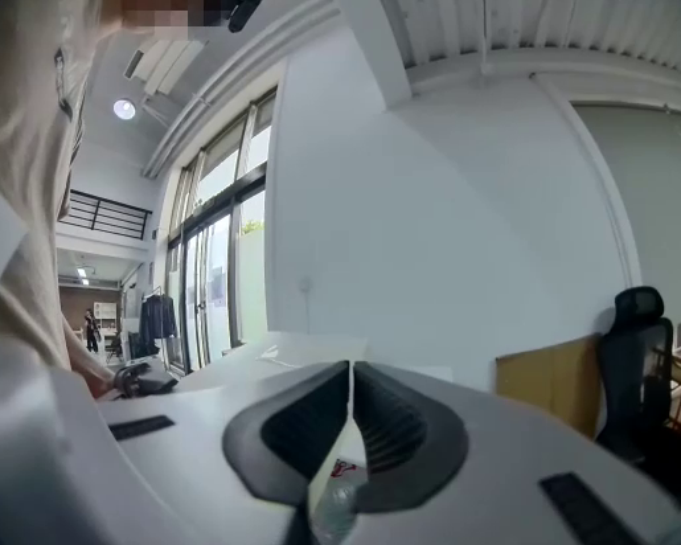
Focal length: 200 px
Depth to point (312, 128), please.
142.2 centimetres
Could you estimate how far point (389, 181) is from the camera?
108.6 centimetres
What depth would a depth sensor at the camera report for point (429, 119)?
98.4 centimetres
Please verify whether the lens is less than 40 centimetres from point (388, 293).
no
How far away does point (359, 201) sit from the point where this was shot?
116.9 centimetres
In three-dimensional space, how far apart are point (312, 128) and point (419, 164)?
99.0 centimetres
